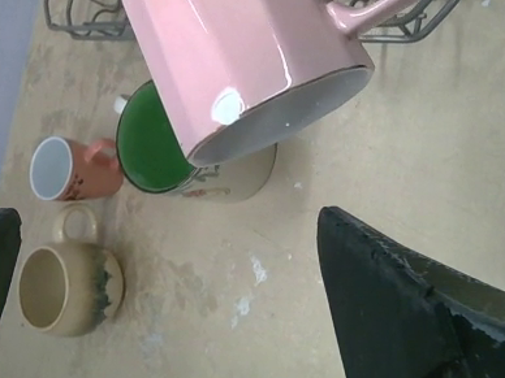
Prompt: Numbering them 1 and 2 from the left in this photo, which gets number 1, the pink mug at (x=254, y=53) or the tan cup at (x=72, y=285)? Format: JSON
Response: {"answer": "the tan cup"}

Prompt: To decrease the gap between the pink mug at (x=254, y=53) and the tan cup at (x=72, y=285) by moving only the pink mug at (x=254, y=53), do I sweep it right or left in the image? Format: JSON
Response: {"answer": "left"}

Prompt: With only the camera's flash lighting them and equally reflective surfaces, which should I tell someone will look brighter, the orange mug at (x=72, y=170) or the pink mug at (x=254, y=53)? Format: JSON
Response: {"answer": "the pink mug"}

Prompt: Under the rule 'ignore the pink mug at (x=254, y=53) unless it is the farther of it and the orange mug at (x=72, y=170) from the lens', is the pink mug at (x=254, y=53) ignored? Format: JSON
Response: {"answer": "yes"}

